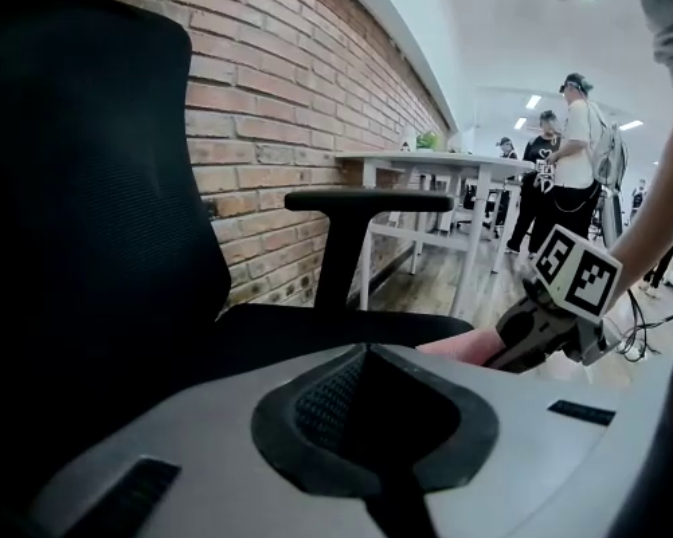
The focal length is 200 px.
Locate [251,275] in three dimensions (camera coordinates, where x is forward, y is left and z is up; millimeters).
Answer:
(544, 230, -21)

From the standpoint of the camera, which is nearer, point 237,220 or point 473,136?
point 237,220

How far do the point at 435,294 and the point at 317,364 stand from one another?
1258 millimetres

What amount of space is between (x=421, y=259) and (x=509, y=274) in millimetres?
796

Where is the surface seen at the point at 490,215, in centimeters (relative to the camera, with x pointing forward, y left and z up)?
(238.1, -224.0, 74.4)

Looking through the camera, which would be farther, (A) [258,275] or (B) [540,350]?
(A) [258,275]

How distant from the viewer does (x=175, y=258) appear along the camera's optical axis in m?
0.251

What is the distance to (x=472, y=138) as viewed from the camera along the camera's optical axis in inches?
99.15

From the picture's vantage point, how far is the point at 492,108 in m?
2.024

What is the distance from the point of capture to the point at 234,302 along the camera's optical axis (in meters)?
0.522

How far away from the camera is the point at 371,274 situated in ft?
3.929

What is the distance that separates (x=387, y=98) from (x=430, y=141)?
336 mm

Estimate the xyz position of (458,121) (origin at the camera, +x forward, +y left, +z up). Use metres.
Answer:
(1.935, -1.562, 1.919)

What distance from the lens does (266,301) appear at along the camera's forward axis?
0.611m

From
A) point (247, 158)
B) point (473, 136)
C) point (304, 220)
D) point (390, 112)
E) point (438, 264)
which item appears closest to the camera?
point (247, 158)

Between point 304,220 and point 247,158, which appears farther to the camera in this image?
point 304,220

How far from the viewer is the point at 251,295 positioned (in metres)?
0.562

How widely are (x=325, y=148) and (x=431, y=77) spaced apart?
1218 millimetres

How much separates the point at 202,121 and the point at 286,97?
250 mm

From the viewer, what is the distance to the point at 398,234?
2.080 feet

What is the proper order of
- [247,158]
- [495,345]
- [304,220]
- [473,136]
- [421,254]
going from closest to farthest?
[495,345] < [247,158] < [304,220] < [421,254] < [473,136]

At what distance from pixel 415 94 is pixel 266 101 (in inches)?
51.80

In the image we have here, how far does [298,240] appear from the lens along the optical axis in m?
0.650
